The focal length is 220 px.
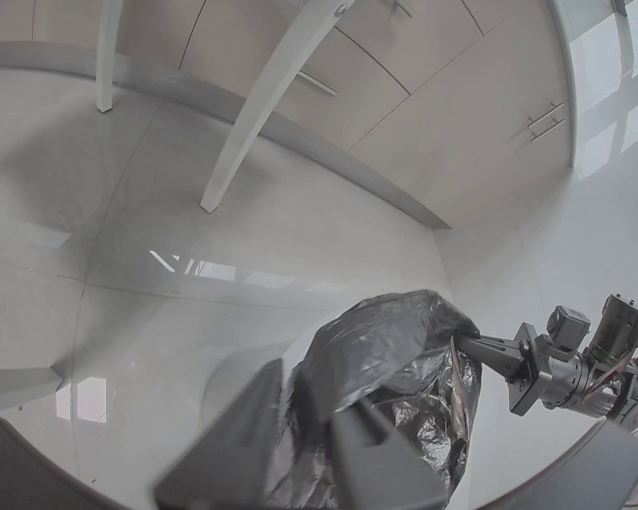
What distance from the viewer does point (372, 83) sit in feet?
1.309

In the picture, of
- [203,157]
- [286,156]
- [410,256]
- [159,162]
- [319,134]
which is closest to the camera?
[159,162]

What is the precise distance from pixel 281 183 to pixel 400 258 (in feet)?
1.632

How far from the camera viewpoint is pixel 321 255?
0.521m

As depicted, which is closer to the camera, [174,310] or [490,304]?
[174,310]

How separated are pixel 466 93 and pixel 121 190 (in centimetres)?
76.3

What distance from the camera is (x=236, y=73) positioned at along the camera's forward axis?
0.341 meters

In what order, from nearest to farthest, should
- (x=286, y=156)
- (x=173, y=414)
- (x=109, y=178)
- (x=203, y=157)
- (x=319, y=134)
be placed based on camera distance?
1. (x=173, y=414)
2. (x=109, y=178)
3. (x=203, y=157)
4. (x=319, y=134)
5. (x=286, y=156)

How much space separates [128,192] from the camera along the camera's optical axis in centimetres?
28.0

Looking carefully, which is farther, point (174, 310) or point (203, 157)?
point (203, 157)

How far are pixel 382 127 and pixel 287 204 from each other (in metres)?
0.318

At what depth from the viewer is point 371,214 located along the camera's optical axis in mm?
766

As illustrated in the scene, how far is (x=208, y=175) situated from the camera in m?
0.399

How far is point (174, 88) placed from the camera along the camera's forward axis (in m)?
0.371

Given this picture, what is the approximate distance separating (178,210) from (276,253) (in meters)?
0.203

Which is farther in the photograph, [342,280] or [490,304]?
[490,304]

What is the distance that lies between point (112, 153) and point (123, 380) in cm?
38.2

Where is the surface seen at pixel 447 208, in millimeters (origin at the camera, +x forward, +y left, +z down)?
(887, -565, -200)

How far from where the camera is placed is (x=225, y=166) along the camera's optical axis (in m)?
0.282

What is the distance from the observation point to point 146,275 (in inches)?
10.43

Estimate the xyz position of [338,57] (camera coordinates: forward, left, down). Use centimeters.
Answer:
(34.2, -4.7, -38.6)

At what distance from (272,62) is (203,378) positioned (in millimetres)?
401

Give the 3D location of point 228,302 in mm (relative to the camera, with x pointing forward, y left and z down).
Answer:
(338, 146, 78)
